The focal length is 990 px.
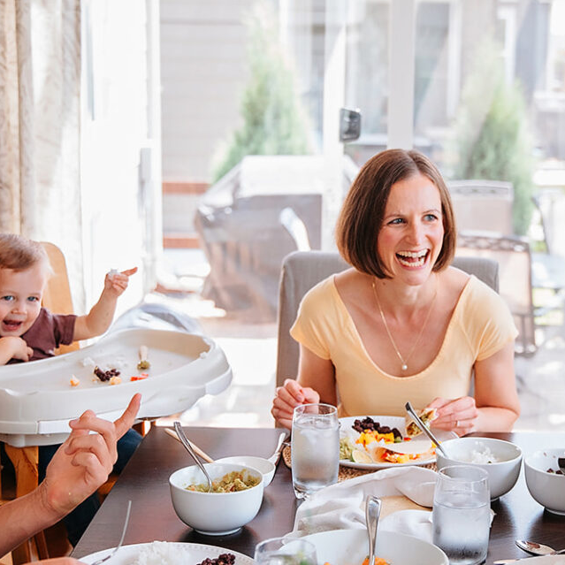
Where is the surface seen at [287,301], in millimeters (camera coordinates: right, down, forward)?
(15, 50, 2641)

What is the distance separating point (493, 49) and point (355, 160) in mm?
641

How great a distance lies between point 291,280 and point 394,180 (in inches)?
19.0

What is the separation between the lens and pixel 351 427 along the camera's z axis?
1959 mm

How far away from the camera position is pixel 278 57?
3680 millimetres

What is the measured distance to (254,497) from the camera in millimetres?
1496

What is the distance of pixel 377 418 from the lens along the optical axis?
6.66 ft

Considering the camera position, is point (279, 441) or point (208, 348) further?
point (208, 348)

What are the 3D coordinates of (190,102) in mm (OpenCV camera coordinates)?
(-347, -682, 3769)

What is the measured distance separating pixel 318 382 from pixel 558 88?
1723 millimetres

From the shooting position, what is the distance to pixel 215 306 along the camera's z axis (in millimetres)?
3878

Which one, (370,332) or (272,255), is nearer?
(370,332)

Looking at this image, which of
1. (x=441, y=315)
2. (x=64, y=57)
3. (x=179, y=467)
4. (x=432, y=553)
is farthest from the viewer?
(x=64, y=57)

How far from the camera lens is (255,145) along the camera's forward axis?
375 cm

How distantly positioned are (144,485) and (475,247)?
214 centimetres

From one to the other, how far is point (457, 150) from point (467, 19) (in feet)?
1.53

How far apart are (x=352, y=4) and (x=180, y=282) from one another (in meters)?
1.25

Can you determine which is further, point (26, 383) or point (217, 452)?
point (26, 383)

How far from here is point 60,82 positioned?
11.3 ft

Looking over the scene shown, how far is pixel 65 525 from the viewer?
8.38 feet

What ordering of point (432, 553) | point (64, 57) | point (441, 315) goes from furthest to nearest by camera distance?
1. point (64, 57)
2. point (441, 315)
3. point (432, 553)

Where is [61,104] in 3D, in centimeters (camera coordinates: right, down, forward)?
(-76, -61, 347)

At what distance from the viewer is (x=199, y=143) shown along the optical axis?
3809 mm
